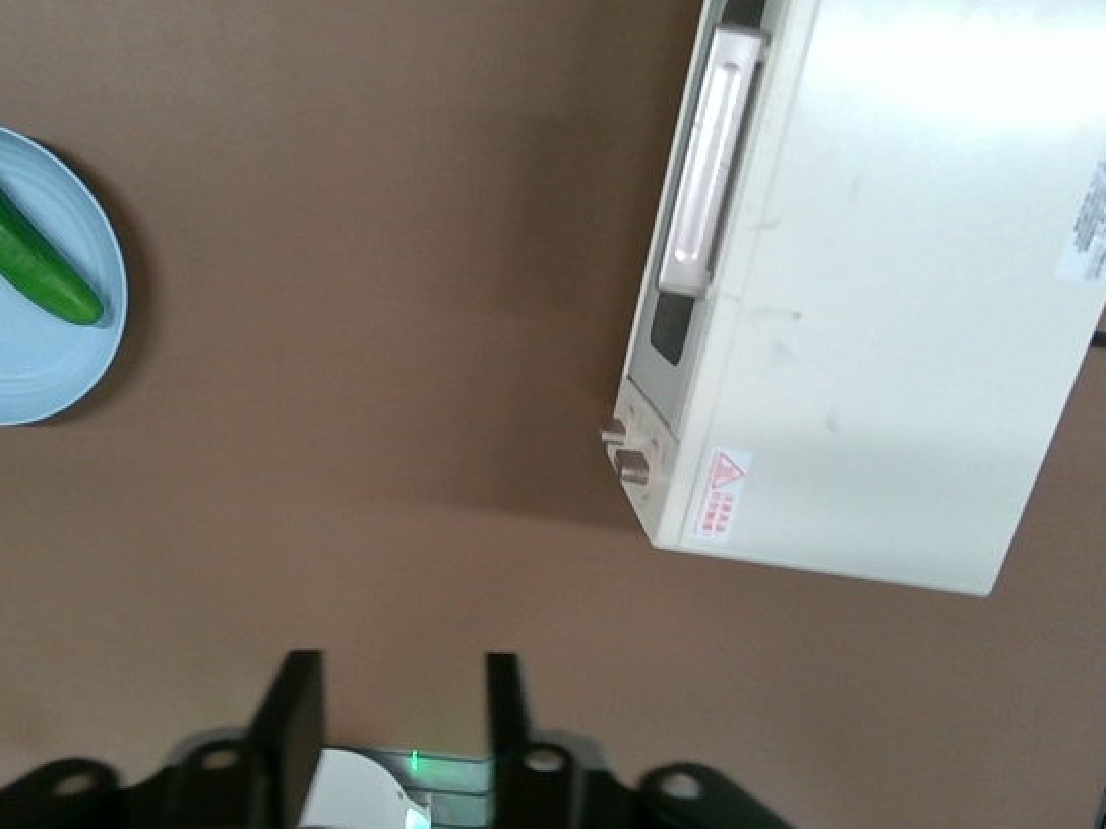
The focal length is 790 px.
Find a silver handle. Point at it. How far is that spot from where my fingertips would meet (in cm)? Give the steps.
Where the fingertips would meet: at (415, 682), depth ≈ 15.5 cm
Silver handle: at (736, 47), depth ≈ 38.4 cm
Ahead = object depth - fingertip depth = 38.4 - 15.5 = 22.9 cm
Right of the fingertips ≈ 14.4 cm
Down from the fingertips ≈ -23.4 cm
Total distance = √(ahead² + right² + down²) = √(22.9² + 14.4² + (-23.4)²) = 35.8 cm
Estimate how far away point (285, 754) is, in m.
0.116
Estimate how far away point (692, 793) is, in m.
0.097
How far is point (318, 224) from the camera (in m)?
0.593
